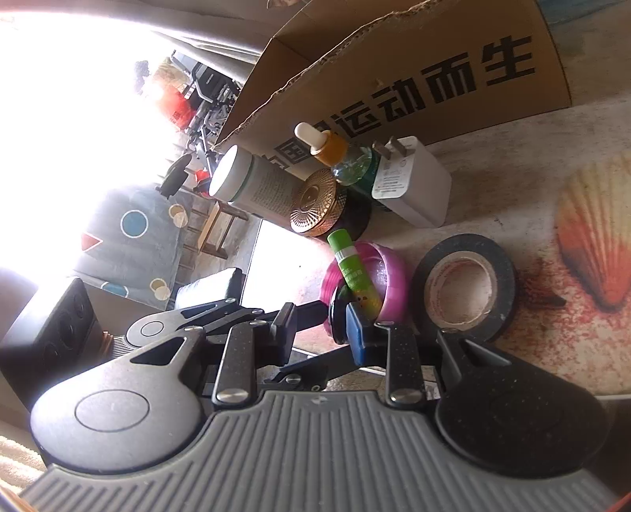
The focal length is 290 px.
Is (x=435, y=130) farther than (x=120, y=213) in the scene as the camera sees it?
No

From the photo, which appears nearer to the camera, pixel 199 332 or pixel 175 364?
pixel 175 364

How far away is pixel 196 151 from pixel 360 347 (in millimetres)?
2078

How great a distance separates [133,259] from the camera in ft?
6.45

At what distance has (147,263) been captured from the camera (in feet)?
6.67

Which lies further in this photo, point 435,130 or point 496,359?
point 435,130

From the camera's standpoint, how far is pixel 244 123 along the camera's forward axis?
0.24 meters

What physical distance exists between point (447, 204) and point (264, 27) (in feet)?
4.53

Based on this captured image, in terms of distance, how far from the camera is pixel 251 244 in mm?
1557

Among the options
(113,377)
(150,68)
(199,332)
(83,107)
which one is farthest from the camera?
(150,68)

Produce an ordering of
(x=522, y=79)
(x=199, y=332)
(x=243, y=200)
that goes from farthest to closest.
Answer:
(x=243, y=200)
(x=522, y=79)
(x=199, y=332)

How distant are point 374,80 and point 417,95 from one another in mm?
30

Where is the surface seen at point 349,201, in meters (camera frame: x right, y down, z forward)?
(0.024, -0.034, 0.237)

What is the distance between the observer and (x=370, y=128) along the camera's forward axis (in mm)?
217

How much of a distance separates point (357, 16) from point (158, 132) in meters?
2.32

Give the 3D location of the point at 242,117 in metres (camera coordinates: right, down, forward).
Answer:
(-0.090, -0.146, 0.316)

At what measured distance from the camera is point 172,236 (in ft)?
7.12

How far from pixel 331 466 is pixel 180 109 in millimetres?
2179

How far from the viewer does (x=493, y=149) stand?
0.18m

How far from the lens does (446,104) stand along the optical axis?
0.562 ft

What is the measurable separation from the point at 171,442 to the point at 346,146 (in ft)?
0.61

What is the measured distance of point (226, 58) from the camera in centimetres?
120.2

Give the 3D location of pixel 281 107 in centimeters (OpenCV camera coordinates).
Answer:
(-2.9, -10.4, 21.0)
